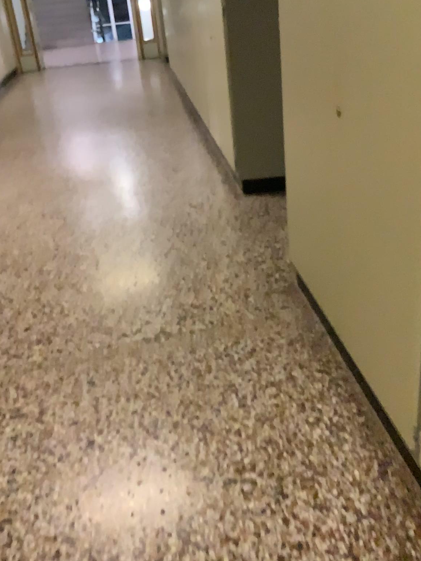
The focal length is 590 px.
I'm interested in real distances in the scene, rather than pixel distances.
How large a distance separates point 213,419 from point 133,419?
28 centimetres

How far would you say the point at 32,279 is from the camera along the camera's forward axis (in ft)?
10.3

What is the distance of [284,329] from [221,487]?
862mm

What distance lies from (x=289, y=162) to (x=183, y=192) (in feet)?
6.52

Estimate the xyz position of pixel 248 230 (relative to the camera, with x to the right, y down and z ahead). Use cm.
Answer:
(22, -29, 341)

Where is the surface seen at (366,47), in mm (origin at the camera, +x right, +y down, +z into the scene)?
(394, -588, 1449)

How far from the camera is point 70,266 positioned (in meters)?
3.24

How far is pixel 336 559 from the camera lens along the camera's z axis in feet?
4.97

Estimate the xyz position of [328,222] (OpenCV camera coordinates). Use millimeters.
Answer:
(412, -203, 2042)

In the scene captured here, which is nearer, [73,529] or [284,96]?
[73,529]

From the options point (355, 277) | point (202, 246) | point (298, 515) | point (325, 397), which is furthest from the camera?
point (202, 246)

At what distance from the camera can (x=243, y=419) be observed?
2.01m

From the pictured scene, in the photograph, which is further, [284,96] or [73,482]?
[284,96]

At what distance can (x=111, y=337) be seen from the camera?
256 centimetres

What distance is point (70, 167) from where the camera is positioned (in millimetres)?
4899

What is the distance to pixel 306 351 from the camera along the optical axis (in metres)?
2.32

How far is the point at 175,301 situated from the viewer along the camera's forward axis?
9.10 ft

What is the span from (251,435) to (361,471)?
1.20ft

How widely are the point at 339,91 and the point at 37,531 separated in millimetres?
1547

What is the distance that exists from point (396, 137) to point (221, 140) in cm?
287

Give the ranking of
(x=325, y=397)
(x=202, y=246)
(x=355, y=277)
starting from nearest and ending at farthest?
(x=355, y=277) → (x=325, y=397) → (x=202, y=246)

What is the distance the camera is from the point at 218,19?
3.59m
